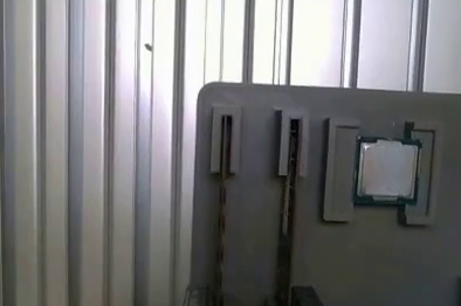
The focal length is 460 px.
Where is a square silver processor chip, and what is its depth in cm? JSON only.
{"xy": [386, 172], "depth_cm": 25.4}
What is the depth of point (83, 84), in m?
0.267
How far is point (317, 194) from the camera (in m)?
0.264
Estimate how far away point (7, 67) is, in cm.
26.5
